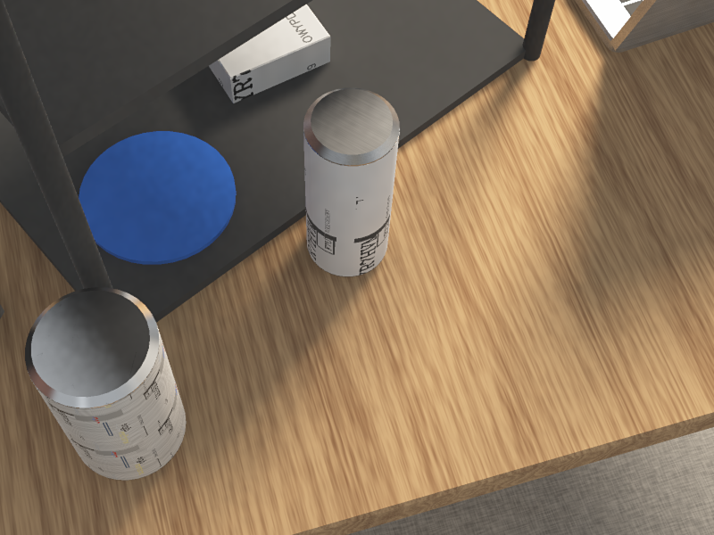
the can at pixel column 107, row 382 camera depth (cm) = 50.1
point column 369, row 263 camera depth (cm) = 65.9
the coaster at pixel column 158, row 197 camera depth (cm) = 68.2
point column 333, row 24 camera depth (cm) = 76.4
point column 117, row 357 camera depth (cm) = 50.7
